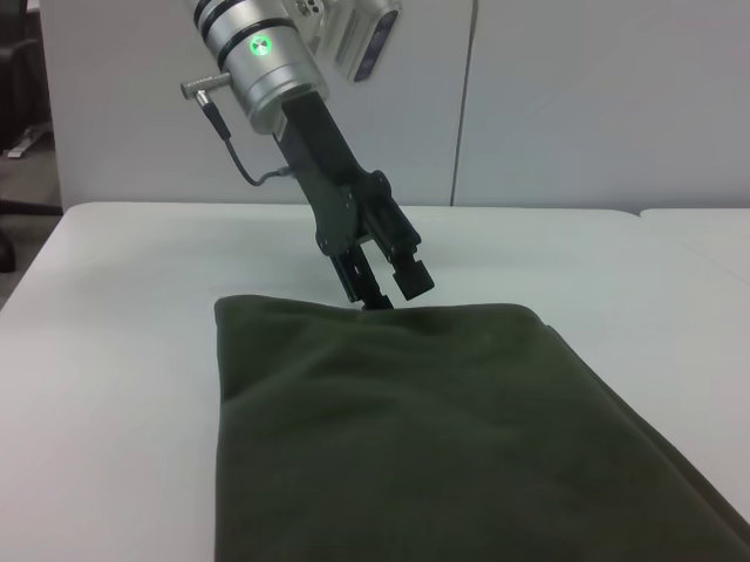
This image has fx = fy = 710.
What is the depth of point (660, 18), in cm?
76.0
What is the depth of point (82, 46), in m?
0.66
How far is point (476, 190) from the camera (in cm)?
79.9
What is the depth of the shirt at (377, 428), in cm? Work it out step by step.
Actual size ≈ 23.9 cm
Edges: (219, 428), (653, 428)
Size in the image = 653 - 219 = 434 px
Distance = focal length · actual size / size in the image = 710 · 23.9 / 434 = 39.1 cm
